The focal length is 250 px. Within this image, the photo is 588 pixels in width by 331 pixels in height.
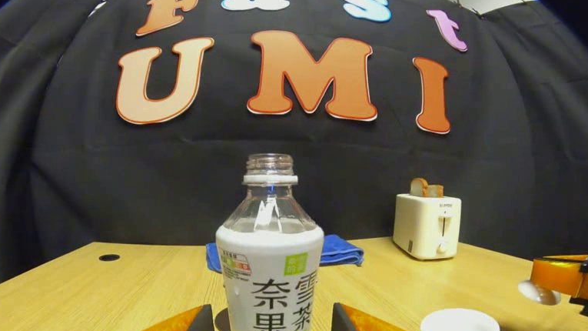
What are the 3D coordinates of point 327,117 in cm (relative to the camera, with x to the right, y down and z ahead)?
(9.2, -15.3, 66.7)

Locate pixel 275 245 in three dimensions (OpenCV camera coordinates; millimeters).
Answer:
(-8, 42, 109)

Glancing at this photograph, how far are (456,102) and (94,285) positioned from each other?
1.14 m

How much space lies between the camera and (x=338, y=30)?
0.68m

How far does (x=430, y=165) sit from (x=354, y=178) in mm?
291

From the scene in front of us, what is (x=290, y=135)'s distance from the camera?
2.127 ft

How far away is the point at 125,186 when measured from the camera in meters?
0.56

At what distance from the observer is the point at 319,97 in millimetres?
663

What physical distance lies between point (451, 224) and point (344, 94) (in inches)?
18.91

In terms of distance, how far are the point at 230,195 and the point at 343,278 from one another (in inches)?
14.49

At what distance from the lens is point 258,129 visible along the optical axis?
637mm

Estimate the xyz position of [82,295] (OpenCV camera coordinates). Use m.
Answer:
(-0.355, 0.229, 0.238)

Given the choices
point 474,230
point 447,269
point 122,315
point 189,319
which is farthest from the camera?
point 474,230

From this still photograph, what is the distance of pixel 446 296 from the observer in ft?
1.01

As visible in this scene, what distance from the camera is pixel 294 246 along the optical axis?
0.366 ft

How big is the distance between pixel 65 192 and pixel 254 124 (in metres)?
0.62

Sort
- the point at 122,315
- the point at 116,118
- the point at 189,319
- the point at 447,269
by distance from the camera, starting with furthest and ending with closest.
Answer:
1. the point at 116,118
2. the point at 447,269
3. the point at 122,315
4. the point at 189,319

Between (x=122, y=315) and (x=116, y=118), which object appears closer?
(x=122, y=315)

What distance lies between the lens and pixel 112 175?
55.4 cm

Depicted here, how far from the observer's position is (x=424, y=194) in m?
0.58

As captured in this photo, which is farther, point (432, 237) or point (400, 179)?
point (400, 179)

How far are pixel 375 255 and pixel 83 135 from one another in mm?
914

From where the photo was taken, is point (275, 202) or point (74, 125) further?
point (74, 125)
